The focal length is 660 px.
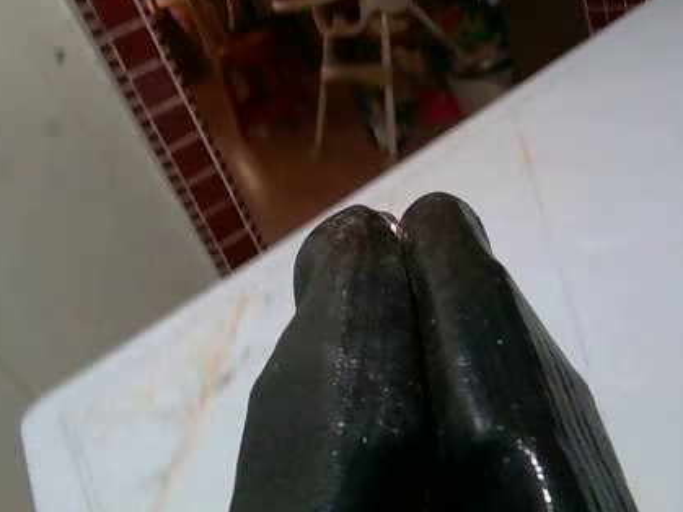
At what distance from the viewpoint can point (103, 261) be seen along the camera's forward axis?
88.9 centimetres

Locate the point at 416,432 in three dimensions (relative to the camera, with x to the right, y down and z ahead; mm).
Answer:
(7, 16, 61)

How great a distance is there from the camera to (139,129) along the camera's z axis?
84.5 centimetres

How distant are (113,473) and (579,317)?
0.870 feet

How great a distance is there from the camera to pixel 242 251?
0.92 m

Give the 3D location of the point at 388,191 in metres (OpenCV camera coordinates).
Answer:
(0.039, -0.052, 0.538)

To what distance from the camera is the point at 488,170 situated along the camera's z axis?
19.92 inches

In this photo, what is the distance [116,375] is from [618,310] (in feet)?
1.06

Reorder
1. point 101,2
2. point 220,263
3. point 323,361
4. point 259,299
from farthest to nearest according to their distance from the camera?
1. point 220,263
2. point 101,2
3. point 259,299
4. point 323,361

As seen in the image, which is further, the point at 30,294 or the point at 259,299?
the point at 30,294

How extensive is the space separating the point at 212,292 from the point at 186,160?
1.308 feet

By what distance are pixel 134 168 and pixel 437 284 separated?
0.85 metres

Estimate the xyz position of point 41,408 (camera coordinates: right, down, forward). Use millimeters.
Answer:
(-204, 104, 462)

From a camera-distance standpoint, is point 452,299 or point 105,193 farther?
point 105,193

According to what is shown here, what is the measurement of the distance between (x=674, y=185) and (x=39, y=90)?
2.375 ft

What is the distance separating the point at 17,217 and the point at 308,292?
0.87 metres

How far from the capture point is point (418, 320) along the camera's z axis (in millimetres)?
73

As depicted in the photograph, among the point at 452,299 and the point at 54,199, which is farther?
the point at 54,199

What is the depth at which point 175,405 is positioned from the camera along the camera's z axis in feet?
1.33

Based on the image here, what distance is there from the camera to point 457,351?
0.06m

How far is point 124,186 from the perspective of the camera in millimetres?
870

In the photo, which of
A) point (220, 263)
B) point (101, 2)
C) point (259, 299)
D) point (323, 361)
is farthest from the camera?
point (220, 263)

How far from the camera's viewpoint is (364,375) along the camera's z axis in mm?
62
